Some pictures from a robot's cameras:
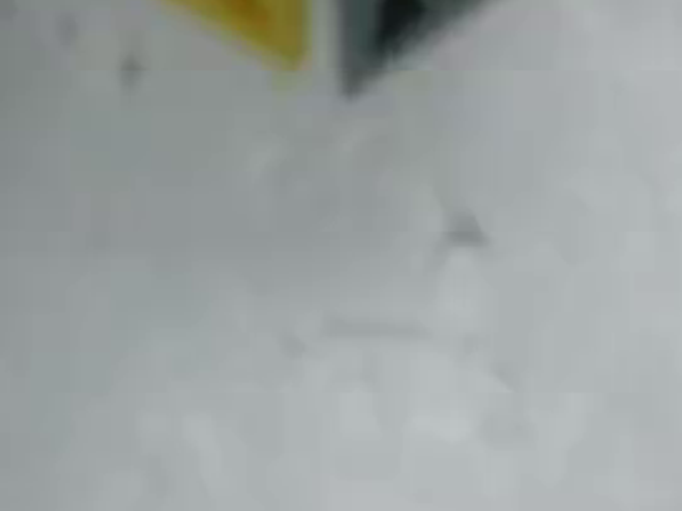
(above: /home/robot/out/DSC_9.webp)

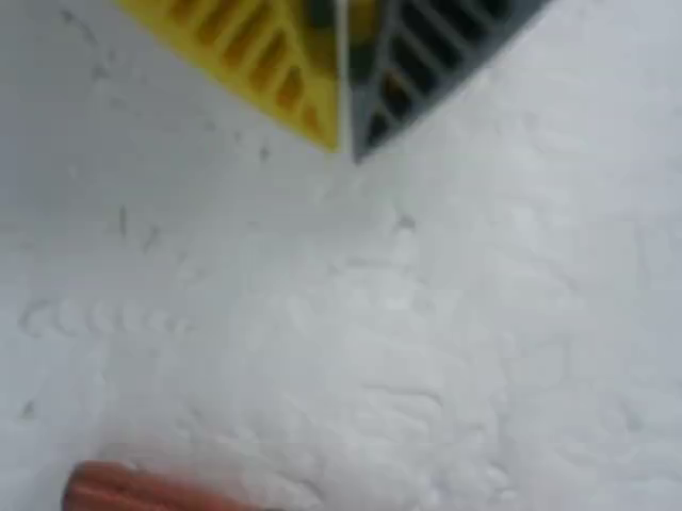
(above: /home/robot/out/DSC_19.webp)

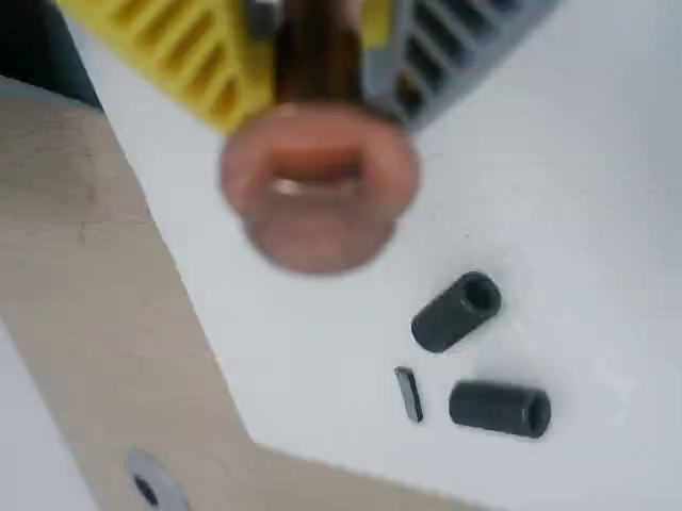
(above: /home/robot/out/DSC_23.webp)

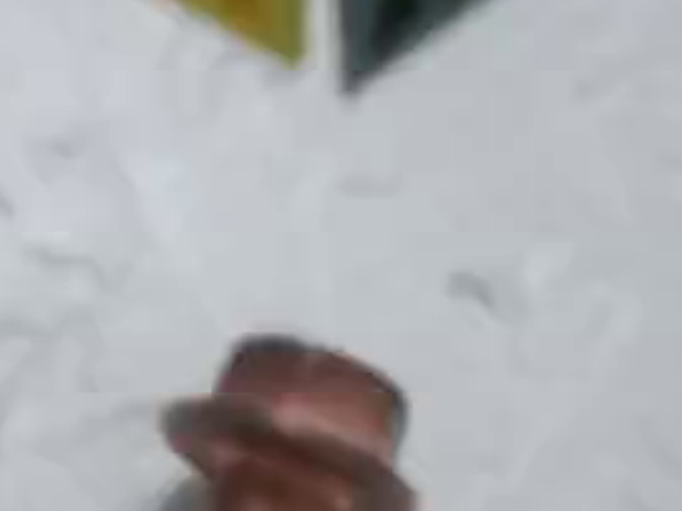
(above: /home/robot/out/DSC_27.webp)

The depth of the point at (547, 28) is 17.6cm.
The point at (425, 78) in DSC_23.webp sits 8.5cm from the camera.
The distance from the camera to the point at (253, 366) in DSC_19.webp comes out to 15.5cm.
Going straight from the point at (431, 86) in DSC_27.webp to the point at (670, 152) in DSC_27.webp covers 3.7cm.
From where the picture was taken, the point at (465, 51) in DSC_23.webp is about 8.0cm away.
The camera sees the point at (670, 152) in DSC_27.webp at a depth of 17.7cm.
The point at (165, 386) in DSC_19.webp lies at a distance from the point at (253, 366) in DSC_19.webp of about 2.7cm.
